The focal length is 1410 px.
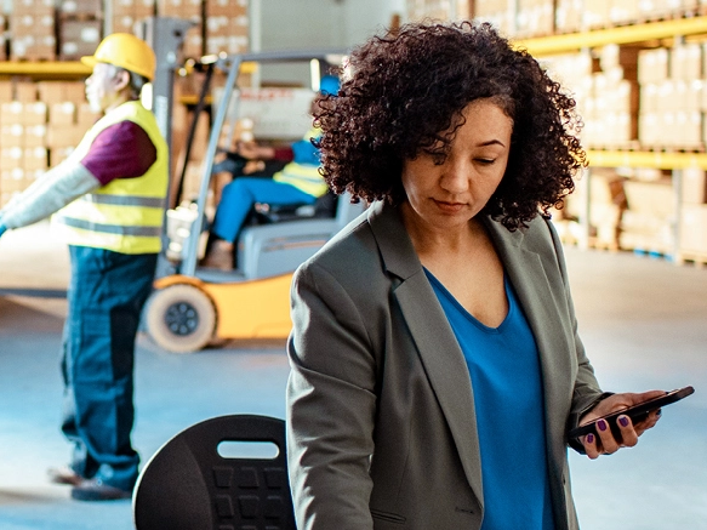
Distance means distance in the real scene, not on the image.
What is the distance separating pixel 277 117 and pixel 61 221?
13.3 meters

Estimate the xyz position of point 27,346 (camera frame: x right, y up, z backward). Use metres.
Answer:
(-1.92, -0.48, -8.19)

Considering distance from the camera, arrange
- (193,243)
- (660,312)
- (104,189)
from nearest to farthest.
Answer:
(104,189) < (193,243) < (660,312)

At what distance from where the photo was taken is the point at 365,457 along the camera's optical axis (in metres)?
1.82

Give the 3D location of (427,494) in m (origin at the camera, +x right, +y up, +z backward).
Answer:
(0.09, -0.30, -1.85)

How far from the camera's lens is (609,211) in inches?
592

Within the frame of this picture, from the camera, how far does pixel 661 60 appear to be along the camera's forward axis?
1349 centimetres

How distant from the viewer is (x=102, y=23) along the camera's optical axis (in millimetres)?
17748

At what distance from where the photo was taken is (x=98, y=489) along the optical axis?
15.7 ft

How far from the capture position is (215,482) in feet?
6.91

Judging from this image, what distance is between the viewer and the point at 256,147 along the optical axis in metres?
9.38

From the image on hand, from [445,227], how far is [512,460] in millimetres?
327

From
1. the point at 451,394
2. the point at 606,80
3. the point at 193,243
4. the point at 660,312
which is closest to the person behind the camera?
the point at 451,394

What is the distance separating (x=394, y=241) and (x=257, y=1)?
1758 cm

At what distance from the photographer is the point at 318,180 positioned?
28.8 ft

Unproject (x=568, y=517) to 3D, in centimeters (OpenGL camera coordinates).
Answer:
(29, -34, -199)

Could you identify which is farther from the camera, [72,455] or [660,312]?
[660,312]

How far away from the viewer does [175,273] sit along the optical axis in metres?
8.70

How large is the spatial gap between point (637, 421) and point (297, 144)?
23.5 feet

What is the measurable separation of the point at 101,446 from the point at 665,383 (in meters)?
3.71

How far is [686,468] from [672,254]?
8356 millimetres

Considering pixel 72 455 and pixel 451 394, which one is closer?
pixel 451 394

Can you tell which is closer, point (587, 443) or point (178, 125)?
point (587, 443)
